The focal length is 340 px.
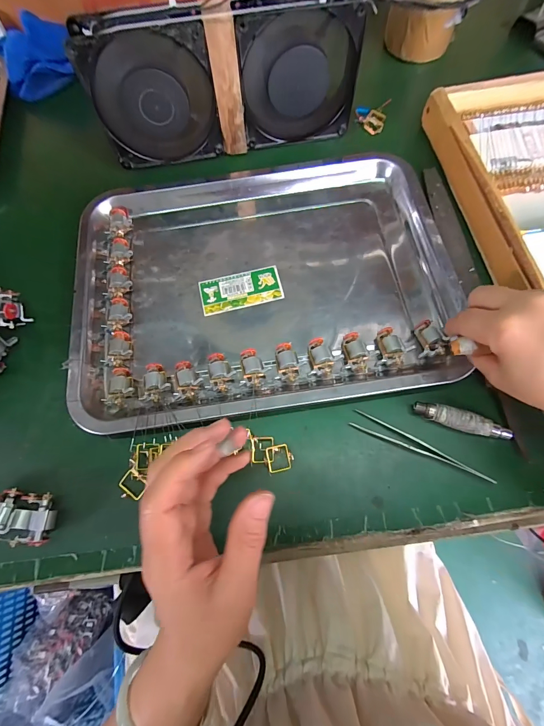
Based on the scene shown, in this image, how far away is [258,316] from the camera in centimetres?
32.5

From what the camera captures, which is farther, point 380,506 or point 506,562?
point 506,562

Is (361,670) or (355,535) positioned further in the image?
(361,670)

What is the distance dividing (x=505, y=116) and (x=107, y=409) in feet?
1.64

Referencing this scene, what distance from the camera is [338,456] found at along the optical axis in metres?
0.27

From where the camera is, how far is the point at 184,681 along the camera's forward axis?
18.5 cm

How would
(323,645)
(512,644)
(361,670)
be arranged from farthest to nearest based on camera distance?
(512,644)
(323,645)
(361,670)

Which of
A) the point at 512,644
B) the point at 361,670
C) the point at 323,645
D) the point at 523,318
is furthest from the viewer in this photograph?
the point at 512,644

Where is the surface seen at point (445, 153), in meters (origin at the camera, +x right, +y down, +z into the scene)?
(0.186, -0.225, 0.361)

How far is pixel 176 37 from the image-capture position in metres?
0.29

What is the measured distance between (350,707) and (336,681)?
5.0cm

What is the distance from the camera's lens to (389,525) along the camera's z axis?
25.2 cm

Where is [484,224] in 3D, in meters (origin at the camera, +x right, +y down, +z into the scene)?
(0.201, -0.131, 0.319)

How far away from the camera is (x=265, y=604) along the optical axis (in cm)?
38.9

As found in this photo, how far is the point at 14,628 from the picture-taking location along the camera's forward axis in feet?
2.64

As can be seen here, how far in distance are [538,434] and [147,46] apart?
0.47 m

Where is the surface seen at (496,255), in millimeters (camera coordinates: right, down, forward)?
(205, -98, 308)

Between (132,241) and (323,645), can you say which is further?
(132,241)

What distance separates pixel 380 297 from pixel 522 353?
0.14 metres

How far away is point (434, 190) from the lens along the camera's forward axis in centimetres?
35.7

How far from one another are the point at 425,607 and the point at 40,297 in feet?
1.68

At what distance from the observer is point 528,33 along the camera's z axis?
1.466 feet

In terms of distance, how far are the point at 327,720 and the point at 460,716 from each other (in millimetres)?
86
